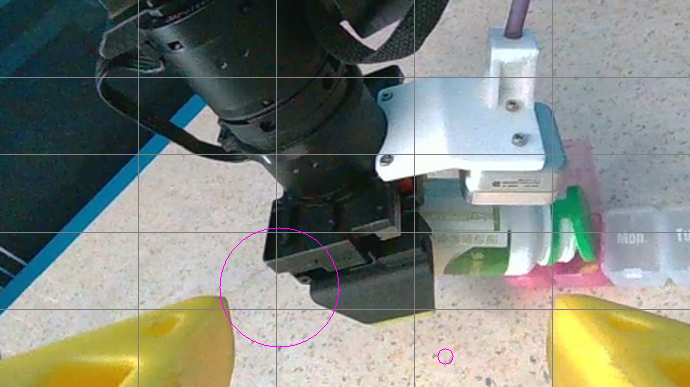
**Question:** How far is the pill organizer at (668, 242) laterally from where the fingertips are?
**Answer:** Close to 14 cm right.

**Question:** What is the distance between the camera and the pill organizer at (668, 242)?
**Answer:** Estimated at 29 cm.

